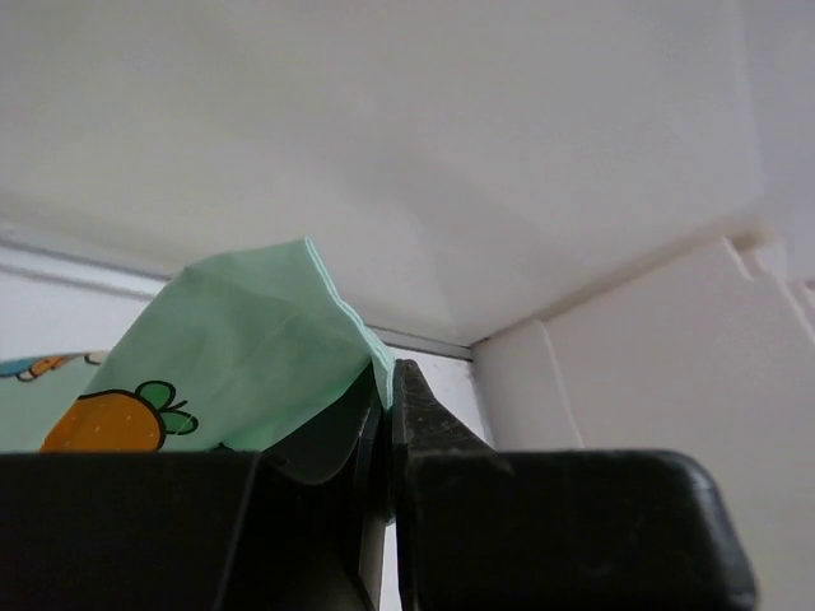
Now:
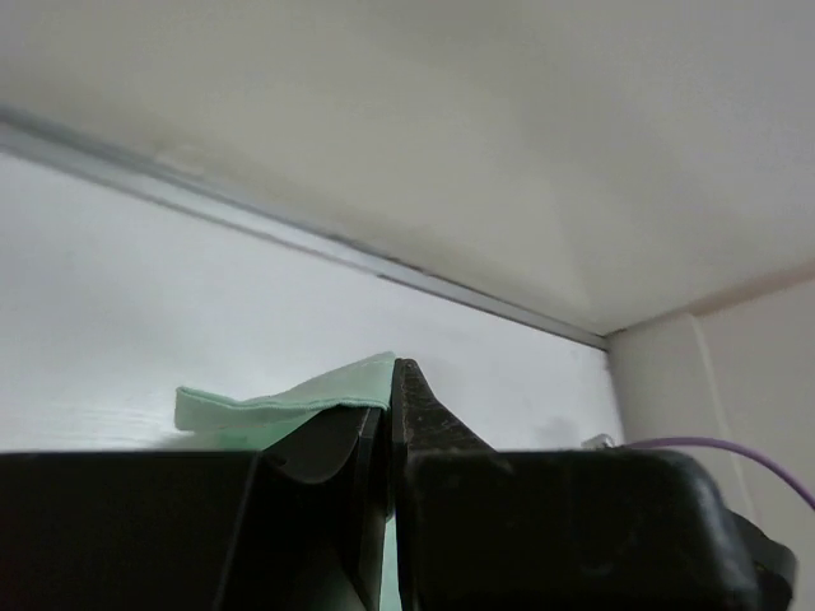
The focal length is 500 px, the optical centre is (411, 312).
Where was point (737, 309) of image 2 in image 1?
[575, 314]
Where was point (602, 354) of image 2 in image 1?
[467, 364]
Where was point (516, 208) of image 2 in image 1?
[345, 242]
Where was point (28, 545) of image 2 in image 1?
on the gripper
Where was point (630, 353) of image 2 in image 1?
[492, 361]
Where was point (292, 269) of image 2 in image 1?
[121, 316]
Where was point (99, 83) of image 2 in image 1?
out of view
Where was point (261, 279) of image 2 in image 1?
[86, 329]
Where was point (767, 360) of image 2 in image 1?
[600, 357]
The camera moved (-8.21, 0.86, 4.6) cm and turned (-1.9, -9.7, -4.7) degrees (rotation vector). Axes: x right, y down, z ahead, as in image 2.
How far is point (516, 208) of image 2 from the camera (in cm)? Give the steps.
Match in image 1: (345, 242)
Lens distortion: small
Without the rotation = (345, 242) rotated by (1.9, 9.7, 4.7) degrees = (436, 224)
Disparity in x = 436 − 516 = -80 px
Pixels from centre = 436 − 411 = 25 px
Depth = (focal length × move right − pixels from centre × move ahead) / disparity = (500 × (-8.21) − 25 × 4.6) / (-80) = (-4105 − 115) / (-80) = -4220 / (-80) = 52.8 cm
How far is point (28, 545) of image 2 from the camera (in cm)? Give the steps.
Match in image 1: it moves with the camera, so can't triangulate
Depth ≈ 3.0 cm
